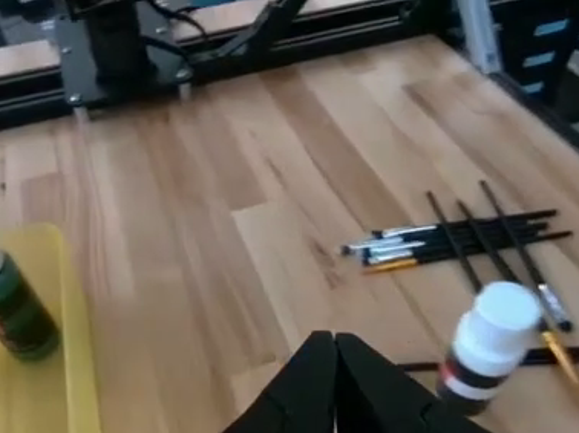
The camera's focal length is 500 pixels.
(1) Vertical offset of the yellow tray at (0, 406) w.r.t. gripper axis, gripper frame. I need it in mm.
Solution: Down 124 mm
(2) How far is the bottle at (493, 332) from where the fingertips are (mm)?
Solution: 141 mm
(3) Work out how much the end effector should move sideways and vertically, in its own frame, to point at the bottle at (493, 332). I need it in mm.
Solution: Right 81 mm, then down 44 mm
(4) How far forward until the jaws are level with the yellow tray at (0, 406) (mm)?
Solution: 164 mm
